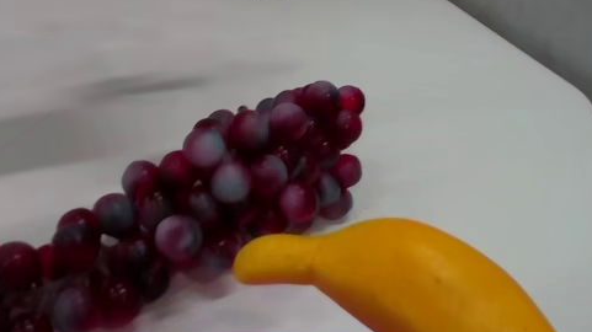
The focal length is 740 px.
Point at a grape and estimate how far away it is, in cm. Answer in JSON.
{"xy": [179, 235], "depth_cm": 31.7}
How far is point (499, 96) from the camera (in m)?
0.57
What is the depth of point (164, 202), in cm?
33.2
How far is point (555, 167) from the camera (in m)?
0.51
